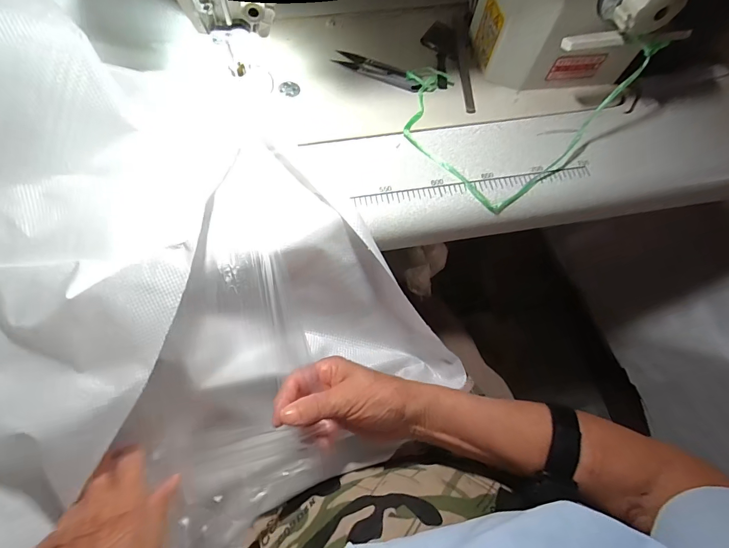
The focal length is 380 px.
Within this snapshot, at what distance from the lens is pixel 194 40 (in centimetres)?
38.1

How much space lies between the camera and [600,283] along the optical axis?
0.64 m

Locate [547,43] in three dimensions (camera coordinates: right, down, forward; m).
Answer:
(0.170, -0.215, 0.352)

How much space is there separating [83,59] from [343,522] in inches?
16.11

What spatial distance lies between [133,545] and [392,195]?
345 mm

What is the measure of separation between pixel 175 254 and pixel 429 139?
0.25m

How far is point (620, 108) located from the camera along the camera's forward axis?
396 millimetres

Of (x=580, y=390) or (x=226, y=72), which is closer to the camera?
(x=226, y=72)

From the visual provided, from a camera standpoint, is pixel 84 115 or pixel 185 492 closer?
pixel 84 115

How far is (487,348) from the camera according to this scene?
0.86 meters

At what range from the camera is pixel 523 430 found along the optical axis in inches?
12.15

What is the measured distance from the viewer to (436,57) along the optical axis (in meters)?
0.41

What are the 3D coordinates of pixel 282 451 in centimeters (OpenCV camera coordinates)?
(-8.7, 18.7, 40.0)

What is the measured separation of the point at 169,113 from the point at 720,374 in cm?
72.2

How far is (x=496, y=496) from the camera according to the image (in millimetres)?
325

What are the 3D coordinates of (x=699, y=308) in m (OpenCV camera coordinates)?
(0.457, 0.047, 0.517)

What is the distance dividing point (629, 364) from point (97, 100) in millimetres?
767

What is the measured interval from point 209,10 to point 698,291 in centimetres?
65.2

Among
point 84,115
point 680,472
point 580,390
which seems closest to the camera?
point 680,472

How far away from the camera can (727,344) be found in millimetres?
496

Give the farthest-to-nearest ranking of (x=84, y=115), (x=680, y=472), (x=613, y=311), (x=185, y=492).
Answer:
(x=613, y=311)
(x=185, y=492)
(x=84, y=115)
(x=680, y=472)

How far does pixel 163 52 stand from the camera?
36.7 cm
